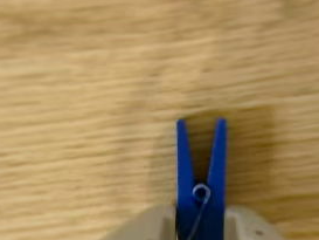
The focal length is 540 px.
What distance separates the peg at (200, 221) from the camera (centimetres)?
12.6 centimetres
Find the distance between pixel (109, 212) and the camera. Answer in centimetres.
13.5 centimetres
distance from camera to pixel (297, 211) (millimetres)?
130 millimetres
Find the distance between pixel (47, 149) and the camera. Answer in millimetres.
132 millimetres
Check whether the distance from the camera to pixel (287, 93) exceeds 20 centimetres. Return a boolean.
false
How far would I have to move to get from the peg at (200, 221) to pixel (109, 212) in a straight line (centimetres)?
2.4 centimetres
